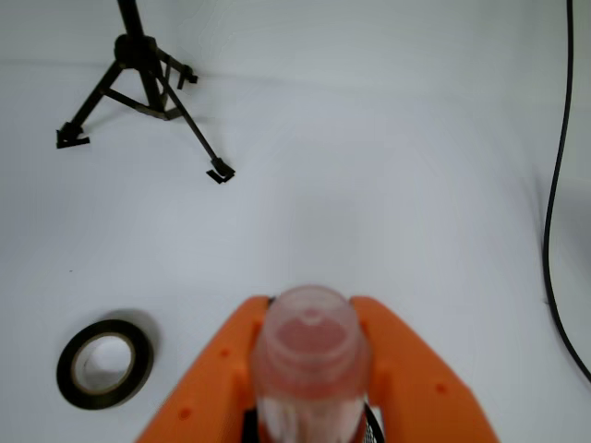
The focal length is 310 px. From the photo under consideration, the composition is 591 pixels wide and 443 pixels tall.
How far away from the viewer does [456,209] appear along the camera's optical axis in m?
0.387

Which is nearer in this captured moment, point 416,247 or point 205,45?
point 416,247

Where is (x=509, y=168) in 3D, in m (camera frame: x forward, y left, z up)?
(0.436, -0.280, 0.081)

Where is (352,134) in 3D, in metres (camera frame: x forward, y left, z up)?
(0.419, -0.062, 0.123)

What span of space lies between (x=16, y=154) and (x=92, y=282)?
0.178 metres

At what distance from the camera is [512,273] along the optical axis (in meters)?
0.357

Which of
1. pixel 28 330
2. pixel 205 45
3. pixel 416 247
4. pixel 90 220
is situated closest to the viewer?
pixel 28 330

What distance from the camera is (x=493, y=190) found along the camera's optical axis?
1.351 feet

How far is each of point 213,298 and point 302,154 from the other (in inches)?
7.94

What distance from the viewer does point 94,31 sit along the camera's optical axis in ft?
1.223

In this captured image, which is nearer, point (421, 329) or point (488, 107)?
point (421, 329)

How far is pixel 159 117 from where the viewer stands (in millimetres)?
352

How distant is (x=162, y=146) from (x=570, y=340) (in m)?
0.491

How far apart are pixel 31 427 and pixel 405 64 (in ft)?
1.800

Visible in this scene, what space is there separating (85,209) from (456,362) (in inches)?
15.22

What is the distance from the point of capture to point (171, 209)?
1.068ft

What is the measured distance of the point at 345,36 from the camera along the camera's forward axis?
40.5cm

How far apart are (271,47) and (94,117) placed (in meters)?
0.231

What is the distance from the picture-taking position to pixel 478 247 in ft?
1.201

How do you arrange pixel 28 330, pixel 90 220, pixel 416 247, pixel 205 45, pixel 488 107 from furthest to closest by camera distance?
pixel 488 107 → pixel 205 45 → pixel 416 247 → pixel 90 220 → pixel 28 330

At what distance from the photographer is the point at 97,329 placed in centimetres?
24.6

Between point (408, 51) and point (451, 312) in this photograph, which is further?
point (408, 51)

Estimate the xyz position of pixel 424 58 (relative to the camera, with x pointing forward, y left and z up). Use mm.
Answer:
(437, -163, 233)
